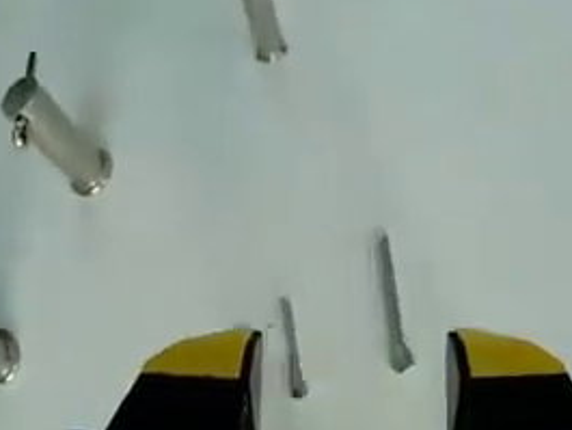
less depth (the spot at (434, 400) vs the spot at (242, 271)) ... the spot at (434, 400)
farther of the spot at (521, 307) and the spot at (121, 288) ... the spot at (121, 288)
nearer to lens (the loose cotter pins located at (292, 344) / the spot at (72, 78)) ... the loose cotter pins located at (292, 344)
the spot at (152, 387) camera range ... 0.091 meters
the loose cotter pins located at (292, 344)–the spot at (242, 271) distance ... 0.035 meters
the spot at (348, 189) z-depth ... 0.186 meters
